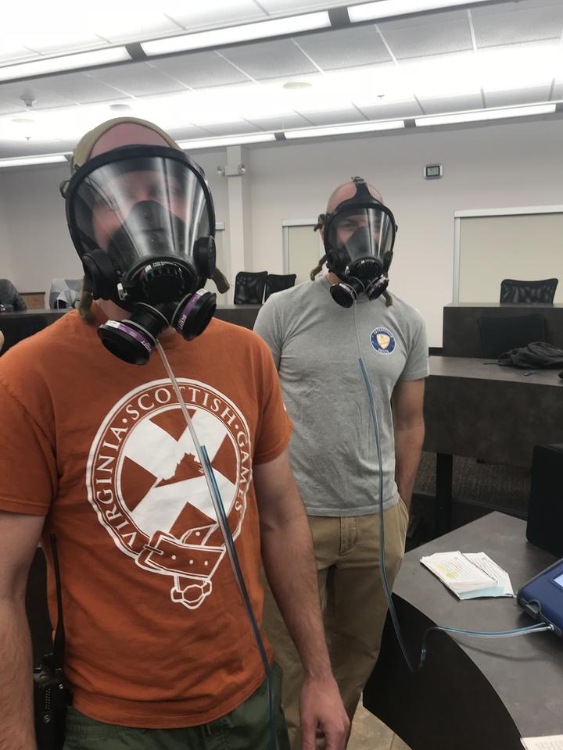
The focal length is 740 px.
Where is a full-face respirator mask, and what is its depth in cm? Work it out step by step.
Location: (144, 244)
Endpoints: (130, 145), (147, 361)
Span in the image = sqrt((147 - 130)^2 + (361 - 145)^2) = 217 px
Real span: about 30.7 cm
Distance from the camera = focal length * real span / span in the image = 740 * 30.7 / 217 = 104.7 cm
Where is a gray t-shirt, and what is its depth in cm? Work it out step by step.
Location: (341, 391)
Endpoints: (324, 278), (348, 515)
Span in the image = sqrt((348 - 324)^2 + (515 - 278)^2) = 238 px
Real span: about 52.6 cm
Distance from the camera = focal length * real span / span in the image = 740 * 52.6 / 238 = 163.5 cm
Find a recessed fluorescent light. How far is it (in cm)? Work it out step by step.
Location: (238, 33)
Endpoints: (142, 48), (328, 19)
Span in the image = sqrt((328 - 142)^2 + (48 - 19)^2) = 188 px
Real span: about 96.4 cm
Distance from the camera = focal length * real span / span in the image = 740 * 96.4 / 188 = 379.4 cm
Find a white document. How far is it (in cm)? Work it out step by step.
Location: (469, 574)
Endpoints: (421, 558), (511, 587)
Span in the image = sqrt((511 - 421)^2 + (587 - 558)^2) = 95 px
Real span: about 19.7 cm
Distance from the camera = focal length * real span / span in the image = 740 * 19.7 / 95 = 153.5 cm
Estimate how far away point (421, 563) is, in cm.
159.2
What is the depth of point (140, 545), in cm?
104.2
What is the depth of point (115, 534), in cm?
103.3
